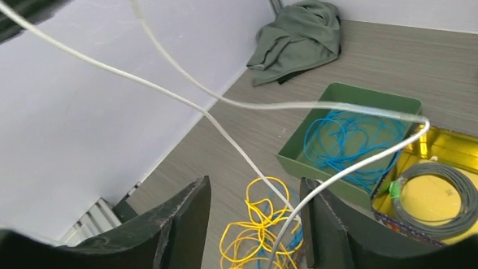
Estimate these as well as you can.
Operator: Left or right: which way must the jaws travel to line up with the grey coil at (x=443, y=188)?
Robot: right
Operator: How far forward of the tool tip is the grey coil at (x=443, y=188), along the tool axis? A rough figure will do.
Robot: 0.18 meters
